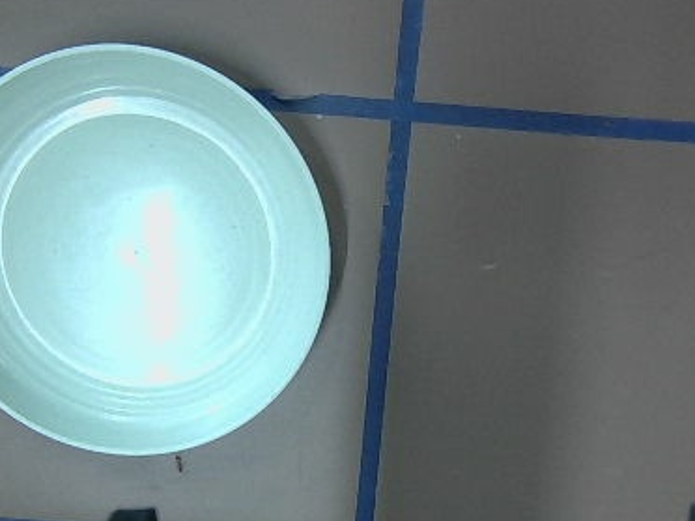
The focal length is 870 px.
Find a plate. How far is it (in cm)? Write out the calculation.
Location: (126, 258)
Opposite edges: (89, 449), (156, 49)
Size in pixels = √((156 - 89)² + (449 - 49)²) = 406 px
Actual size ≈ 19.9 cm
Depth = focal length · actual size / size in pixels = 870 · 19.9 / 406 = 42.6 cm
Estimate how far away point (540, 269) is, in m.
0.44
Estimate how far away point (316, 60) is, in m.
0.42
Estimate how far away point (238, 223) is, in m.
0.43
